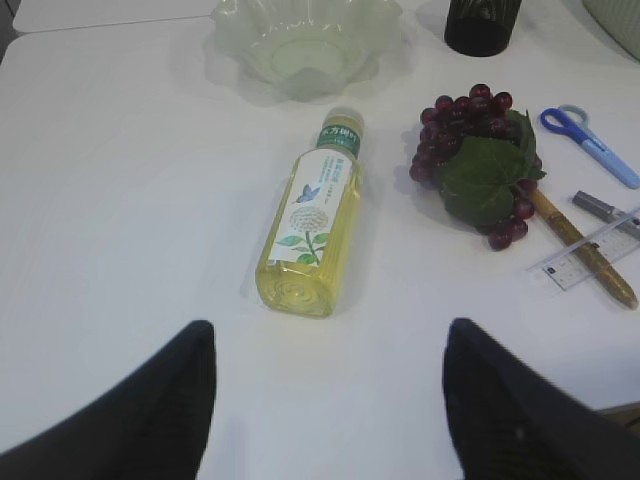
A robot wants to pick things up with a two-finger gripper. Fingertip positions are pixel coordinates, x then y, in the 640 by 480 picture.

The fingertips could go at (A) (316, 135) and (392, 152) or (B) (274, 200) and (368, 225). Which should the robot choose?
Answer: B

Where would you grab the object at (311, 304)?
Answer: [[280, 189], [372, 205]]

